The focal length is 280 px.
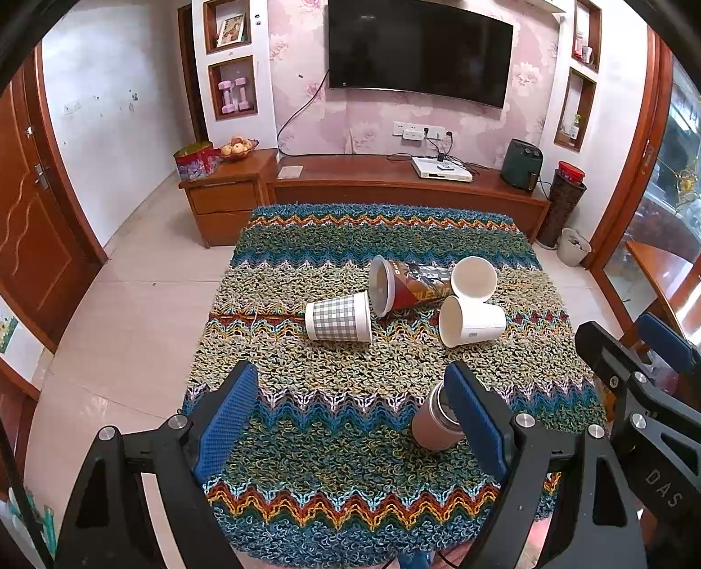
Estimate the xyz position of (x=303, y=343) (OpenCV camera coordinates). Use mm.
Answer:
(-67, 84, 387)

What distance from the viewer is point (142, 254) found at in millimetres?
1534

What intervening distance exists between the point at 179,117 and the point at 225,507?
3.301m

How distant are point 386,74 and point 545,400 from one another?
1645mm

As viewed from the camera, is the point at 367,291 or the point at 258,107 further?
the point at 258,107

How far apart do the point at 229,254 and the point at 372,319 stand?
52.39 inches

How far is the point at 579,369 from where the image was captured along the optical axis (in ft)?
1.101

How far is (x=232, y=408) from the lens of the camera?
87 millimetres

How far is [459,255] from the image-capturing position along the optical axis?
524 mm

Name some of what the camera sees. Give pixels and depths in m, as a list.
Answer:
- zigzag cloth [348, 485]: 0.256 m

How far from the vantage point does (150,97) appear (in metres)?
1.623

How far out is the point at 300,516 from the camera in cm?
22.7

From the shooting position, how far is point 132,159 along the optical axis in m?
1.678

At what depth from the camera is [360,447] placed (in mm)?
289

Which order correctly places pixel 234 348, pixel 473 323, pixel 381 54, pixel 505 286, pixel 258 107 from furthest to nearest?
pixel 258 107 > pixel 381 54 > pixel 505 286 > pixel 234 348 > pixel 473 323

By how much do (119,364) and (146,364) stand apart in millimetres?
201

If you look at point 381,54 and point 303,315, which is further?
point 381,54

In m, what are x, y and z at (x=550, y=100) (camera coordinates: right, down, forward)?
(1.342, -1.245, 1.168)
